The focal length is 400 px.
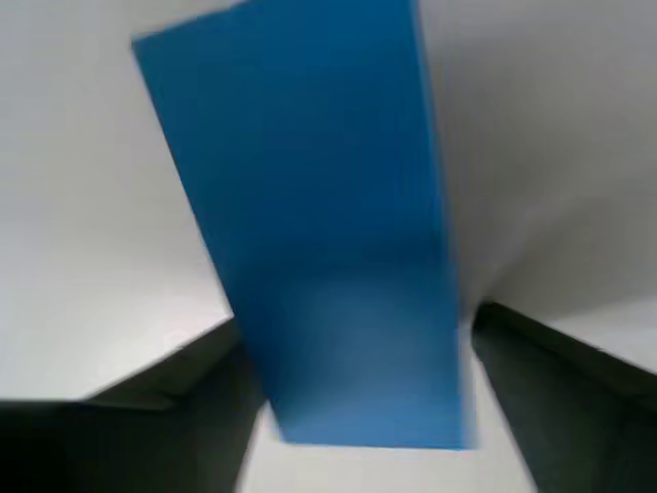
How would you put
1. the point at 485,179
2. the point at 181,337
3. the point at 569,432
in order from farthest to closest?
the point at 181,337
the point at 485,179
the point at 569,432

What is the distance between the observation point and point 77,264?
0.389 ft

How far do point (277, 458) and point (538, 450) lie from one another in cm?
9.2

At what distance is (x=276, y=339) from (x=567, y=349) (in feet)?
0.180

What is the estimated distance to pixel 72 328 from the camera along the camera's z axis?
0.131 metres

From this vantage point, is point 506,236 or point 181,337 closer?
point 506,236

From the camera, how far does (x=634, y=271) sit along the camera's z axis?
0.092 meters

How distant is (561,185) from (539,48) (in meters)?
0.029

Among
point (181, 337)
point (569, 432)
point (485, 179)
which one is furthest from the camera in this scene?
point (181, 337)

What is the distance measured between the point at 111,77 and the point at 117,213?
0.114 ft

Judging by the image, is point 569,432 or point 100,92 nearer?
point 569,432

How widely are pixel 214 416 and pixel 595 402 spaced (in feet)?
0.202

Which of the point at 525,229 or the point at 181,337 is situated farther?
the point at 181,337

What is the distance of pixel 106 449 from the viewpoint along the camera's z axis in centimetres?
4.0

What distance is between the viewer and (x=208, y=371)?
6.5 cm

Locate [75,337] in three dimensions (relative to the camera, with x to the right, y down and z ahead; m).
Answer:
(-0.088, 0.030, 0.132)

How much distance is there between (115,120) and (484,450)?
13.7 centimetres

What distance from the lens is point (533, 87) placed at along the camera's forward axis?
8.0cm

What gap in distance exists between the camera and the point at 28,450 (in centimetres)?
3.5

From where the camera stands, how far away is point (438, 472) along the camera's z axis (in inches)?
5.03

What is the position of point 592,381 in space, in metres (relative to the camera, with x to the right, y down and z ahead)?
(0.040, 0.021, 0.063)

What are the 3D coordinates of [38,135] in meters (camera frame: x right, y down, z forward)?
(-0.078, -0.029, 0.102)

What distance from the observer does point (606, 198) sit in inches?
3.40
